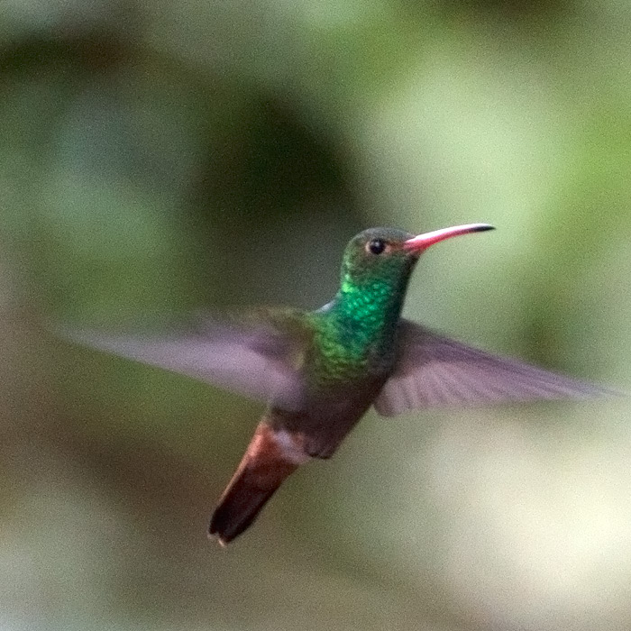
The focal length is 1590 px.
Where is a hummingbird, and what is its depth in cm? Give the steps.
Position in the image: (333, 368)
Endpoints: (74, 339), (597, 386)
Apparent span = √((597 - 74)² + (386 - 339)²) = 525 px
True span ≈ 10.5 cm
Distance from the camera = focal length · true span / apparent span = 1590 · 10.5 / 525 = 31.8 cm
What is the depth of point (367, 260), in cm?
30.9
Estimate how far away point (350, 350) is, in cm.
31.6
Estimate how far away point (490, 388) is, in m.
0.320
